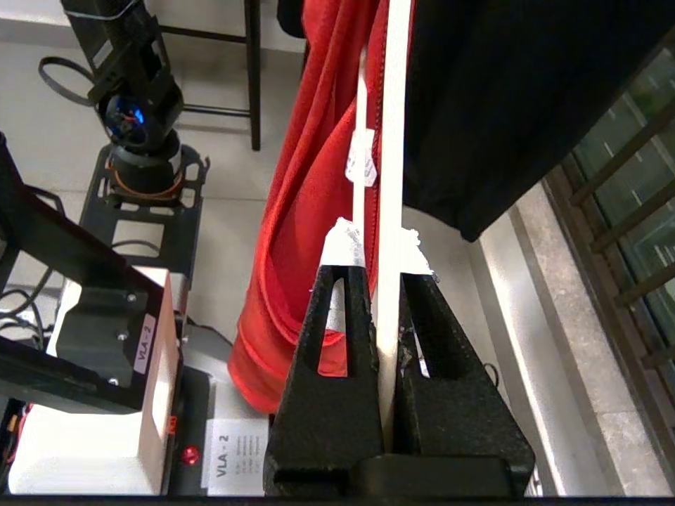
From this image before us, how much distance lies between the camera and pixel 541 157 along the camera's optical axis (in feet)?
1.909

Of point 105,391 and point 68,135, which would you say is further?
point 68,135

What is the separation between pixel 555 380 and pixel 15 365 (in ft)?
3.413

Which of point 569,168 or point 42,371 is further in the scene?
point 569,168

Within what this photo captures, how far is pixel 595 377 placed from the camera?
2.801 ft

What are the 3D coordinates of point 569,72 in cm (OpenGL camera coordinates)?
(25.3, 19.8, -49.7)

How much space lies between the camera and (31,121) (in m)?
1.324

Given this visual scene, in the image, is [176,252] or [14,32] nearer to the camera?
[176,252]

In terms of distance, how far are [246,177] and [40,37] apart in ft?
2.872

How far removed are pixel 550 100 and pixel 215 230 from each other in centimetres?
92.5

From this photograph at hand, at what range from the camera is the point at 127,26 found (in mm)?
500

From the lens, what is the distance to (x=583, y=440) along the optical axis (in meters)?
0.921

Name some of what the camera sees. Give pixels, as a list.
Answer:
- black T-shirt [512, 92]

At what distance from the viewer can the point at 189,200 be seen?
0.670 m

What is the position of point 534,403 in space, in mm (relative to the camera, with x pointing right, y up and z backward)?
(456, -347, -1052)

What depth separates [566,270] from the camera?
0.977 metres

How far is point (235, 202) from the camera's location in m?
1.302

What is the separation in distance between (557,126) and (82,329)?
53.7 centimetres
